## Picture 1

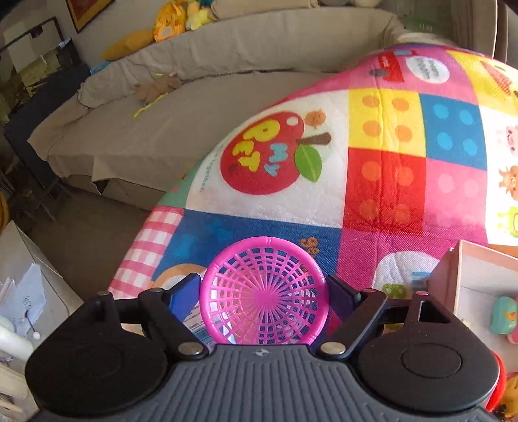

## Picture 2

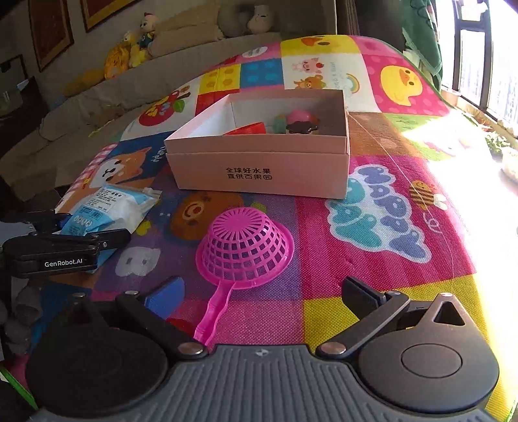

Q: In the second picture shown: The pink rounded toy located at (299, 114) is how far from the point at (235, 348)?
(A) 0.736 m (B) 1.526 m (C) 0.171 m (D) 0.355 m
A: (D)
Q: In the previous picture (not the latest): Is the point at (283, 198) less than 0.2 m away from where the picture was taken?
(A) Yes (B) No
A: (B)
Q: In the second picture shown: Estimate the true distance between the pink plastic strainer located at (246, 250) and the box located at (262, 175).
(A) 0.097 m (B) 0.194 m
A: (A)
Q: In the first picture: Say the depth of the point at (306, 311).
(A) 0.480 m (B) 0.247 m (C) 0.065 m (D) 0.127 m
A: (D)
